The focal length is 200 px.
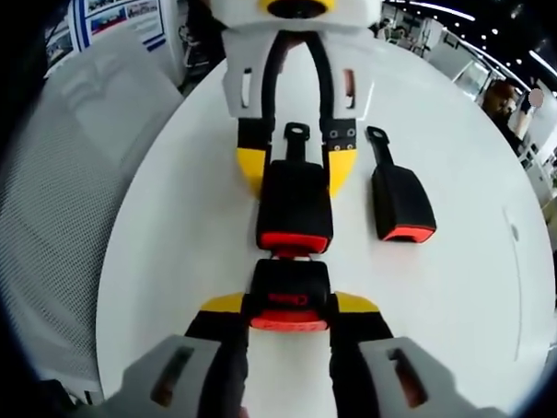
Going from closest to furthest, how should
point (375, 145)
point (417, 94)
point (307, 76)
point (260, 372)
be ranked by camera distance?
1. point (260, 372)
2. point (375, 145)
3. point (307, 76)
4. point (417, 94)

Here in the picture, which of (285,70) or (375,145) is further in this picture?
(285,70)

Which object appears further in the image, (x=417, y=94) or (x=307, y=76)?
(x=417, y=94)

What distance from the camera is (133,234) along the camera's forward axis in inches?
5.85

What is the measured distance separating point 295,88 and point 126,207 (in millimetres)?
294

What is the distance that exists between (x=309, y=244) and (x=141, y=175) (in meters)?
0.198

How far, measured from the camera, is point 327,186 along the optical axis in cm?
14.9

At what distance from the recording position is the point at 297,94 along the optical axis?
0.265 metres

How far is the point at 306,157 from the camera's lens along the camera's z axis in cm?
19.4

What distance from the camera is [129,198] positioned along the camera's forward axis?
16.8 centimetres

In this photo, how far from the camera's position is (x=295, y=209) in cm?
12.9

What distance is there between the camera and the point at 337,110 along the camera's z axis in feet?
0.364

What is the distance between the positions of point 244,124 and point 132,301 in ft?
0.563

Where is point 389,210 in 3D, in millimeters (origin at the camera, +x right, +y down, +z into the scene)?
(88, 1, 137)

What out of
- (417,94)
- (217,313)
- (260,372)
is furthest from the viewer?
(417,94)

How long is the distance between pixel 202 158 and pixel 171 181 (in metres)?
0.041

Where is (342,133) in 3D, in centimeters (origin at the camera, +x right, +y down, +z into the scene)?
(4.3, -5.2, 12.1)

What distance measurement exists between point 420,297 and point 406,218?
75mm

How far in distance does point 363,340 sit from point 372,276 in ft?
0.282

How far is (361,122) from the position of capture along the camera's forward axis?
233mm

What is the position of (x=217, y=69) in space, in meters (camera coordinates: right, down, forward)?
(-0.133, -0.302, 0.329)

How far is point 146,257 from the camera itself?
13.9cm

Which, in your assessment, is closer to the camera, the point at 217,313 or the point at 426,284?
the point at 217,313
